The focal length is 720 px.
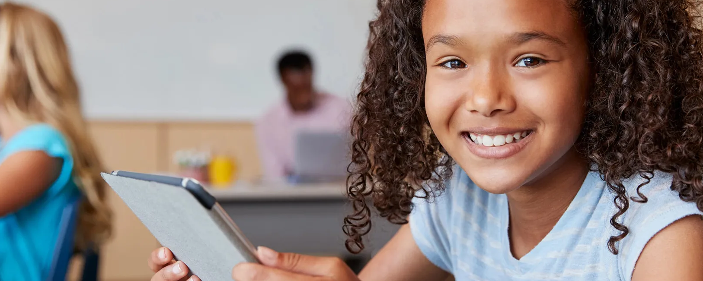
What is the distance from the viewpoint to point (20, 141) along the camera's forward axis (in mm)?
1929

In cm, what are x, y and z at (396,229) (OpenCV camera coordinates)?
(13, 26, 214)

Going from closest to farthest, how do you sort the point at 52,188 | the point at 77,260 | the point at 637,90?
the point at 637,90
the point at 52,188
the point at 77,260

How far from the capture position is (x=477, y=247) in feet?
3.41

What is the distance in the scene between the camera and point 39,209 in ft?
6.52

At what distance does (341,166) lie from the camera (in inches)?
140

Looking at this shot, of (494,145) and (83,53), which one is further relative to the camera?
(83,53)

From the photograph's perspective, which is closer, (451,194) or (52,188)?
(451,194)

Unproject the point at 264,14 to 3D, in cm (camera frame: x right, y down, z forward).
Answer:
(-59, -85, 491)

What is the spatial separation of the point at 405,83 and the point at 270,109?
3.78m

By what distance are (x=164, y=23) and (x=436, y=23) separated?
4.15m

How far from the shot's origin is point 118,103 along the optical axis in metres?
4.70

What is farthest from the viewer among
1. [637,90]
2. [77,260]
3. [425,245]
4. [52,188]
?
[77,260]

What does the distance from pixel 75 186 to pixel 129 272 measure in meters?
2.98

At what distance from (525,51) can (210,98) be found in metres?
4.22

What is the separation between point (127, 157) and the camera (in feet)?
15.5

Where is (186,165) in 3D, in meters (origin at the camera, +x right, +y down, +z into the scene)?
(-0.83, 0.12, 3.63)

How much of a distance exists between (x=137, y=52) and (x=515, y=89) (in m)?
4.24

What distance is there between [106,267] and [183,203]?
14.6 ft

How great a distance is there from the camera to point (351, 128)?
114 centimetres

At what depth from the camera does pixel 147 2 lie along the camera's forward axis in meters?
4.73

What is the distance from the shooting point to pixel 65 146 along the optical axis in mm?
1994

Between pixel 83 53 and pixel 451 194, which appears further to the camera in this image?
pixel 83 53
